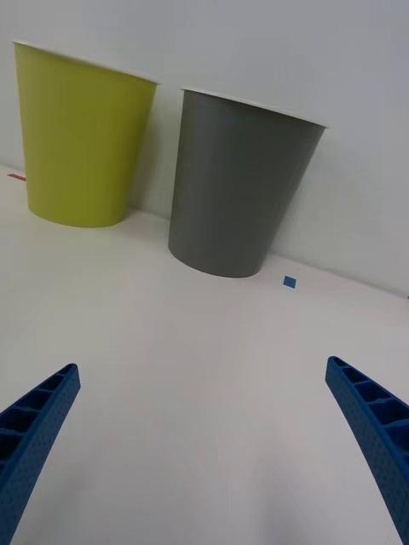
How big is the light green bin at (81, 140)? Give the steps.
Actual span ≈ 23.2 cm
Opposite edges: (46, 219), (86, 62)
Apparent span = √((86 − 46)² + (219 − 62)²) = 162 px
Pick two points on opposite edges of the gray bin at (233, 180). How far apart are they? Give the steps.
Actual span ≈ 22.8 cm
Opposite edges: (208, 273), (255, 106)
Apparent span = √((255 − 208)² + (273 − 106)²) = 173 px
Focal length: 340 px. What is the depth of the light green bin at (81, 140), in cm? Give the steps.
Distance = focal length × actual span / apparent span = 340 × 23.2 / 162 = 48.7 cm
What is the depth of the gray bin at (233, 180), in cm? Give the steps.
Distance = focal length × actual span / apparent span = 340 × 22.8 / 173 = 44.8 cm
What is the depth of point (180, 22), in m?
0.52
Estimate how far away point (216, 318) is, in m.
0.39
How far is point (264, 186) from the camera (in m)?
0.43
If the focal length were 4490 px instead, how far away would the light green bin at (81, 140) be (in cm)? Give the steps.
Distance = focal length × actual span / apparent span = 4490 × 23.2 / 162 = 643.0 cm
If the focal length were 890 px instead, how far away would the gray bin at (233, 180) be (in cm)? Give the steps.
Distance = focal length × actual span / apparent span = 890 × 22.8 / 173 = 117.3 cm
